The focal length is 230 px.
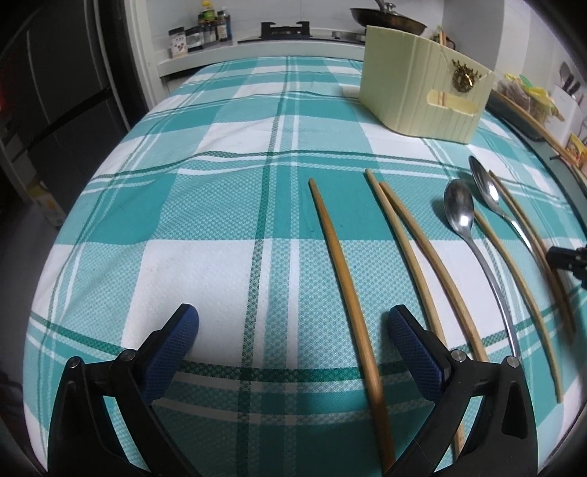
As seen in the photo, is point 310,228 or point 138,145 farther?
point 138,145

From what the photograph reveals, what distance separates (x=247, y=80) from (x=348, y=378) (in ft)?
1.55

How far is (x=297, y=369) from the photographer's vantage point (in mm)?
96

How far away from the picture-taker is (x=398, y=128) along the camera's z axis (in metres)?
0.22

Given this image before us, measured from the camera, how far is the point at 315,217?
150 mm

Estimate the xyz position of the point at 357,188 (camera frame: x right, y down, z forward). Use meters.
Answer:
(0.051, -0.043, 0.167)

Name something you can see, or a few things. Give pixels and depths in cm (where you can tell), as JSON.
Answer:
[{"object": "teal plaid tablecloth", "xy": [219, 205], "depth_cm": 15.7}, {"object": "dark fridge", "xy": [55, 91]}]

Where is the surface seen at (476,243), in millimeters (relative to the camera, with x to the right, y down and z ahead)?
(147, 0, 136)

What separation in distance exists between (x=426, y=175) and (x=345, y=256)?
0.422ft

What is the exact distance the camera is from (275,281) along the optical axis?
12.3 centimetres

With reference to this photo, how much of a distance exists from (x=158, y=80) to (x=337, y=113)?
0.64 m

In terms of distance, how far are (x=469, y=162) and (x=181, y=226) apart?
26.7 centimetres

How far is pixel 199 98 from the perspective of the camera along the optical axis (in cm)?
30.5

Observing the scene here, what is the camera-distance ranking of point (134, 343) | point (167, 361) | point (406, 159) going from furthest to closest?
1. point (406, 159)
2. point (134, 343)
3. point (167, 361)

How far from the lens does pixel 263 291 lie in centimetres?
12.0

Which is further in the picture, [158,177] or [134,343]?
[158,177]

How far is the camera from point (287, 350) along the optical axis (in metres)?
0.10

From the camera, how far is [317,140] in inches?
8.09
